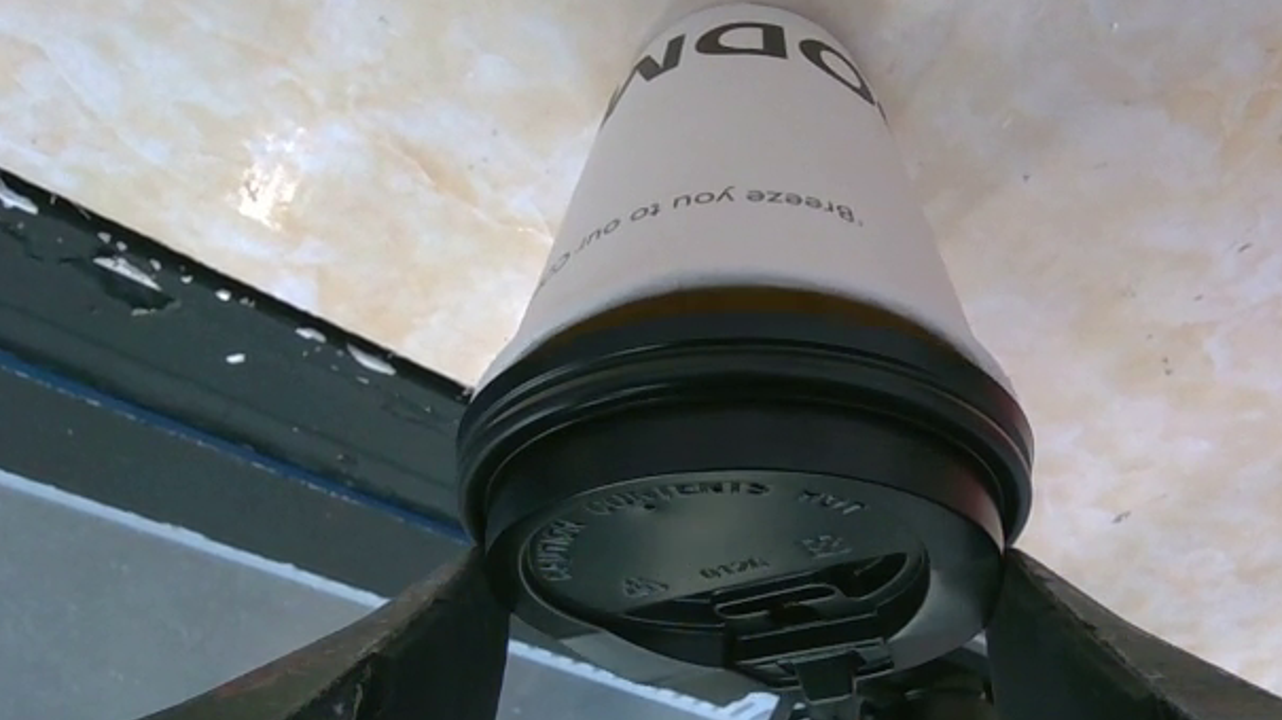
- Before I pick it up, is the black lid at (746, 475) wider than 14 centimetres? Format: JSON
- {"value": false}
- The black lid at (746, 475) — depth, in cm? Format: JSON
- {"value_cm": 11.0}
